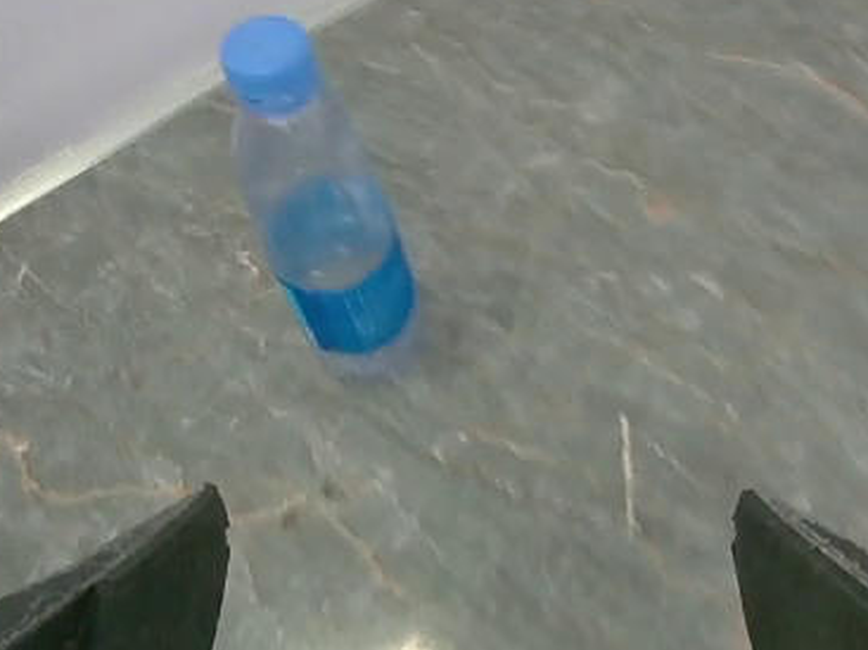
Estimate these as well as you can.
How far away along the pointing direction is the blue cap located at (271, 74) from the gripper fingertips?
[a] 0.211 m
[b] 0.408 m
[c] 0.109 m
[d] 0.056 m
a
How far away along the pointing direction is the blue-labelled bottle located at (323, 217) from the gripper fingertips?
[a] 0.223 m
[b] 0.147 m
a
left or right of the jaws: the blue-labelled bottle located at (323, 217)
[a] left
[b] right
a
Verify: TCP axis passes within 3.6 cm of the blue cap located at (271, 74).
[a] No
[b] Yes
a
